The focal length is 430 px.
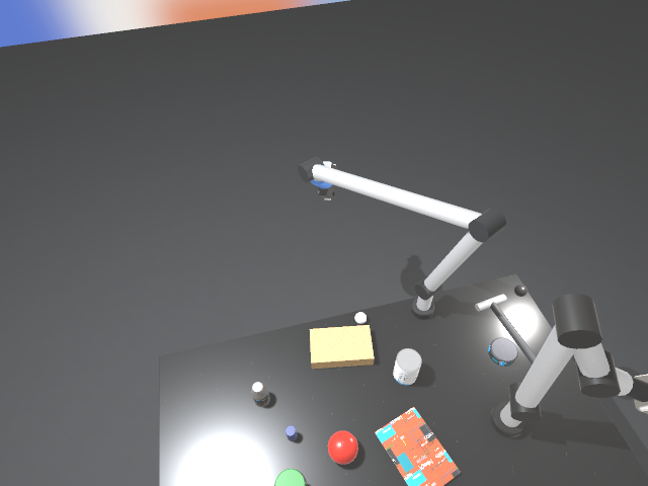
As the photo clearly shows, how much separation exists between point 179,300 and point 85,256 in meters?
0.723

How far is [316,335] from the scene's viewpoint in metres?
1.392

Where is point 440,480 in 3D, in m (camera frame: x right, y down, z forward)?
(0.313, 0.636, 1.148)

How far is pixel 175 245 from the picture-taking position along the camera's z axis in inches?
104.25

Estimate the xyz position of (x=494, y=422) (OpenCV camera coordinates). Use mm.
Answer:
(486, 512, 1221)

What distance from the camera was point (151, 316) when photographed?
2.333 metres

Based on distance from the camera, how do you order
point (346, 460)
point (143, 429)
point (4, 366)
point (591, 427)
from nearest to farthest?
point (346, 460)
point (591, 427)
point (143, 429)
point (4, 366)

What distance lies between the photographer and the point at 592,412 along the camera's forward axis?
1.258m

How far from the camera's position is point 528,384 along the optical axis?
40.06 inches

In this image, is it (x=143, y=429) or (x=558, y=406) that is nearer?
(x=558, y=406)

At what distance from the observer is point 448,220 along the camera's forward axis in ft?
3.486

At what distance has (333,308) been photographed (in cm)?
233.1

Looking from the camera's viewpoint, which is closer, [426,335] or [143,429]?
[426,335]

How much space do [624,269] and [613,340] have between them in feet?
1.641

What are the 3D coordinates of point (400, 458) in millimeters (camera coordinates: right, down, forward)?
(212, 595, 1186)

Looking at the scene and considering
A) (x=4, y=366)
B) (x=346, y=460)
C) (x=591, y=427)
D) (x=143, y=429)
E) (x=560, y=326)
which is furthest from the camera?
(x=4, y=366)

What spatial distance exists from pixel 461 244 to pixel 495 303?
0.482 meters

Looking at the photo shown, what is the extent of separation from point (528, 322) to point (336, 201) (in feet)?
5.300

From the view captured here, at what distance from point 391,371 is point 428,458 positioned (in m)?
0.267

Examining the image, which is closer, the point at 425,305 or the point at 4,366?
the point at 425,305

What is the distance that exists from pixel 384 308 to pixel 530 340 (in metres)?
0.484

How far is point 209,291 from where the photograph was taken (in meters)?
2.426

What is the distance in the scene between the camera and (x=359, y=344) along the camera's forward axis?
1367 millimetres
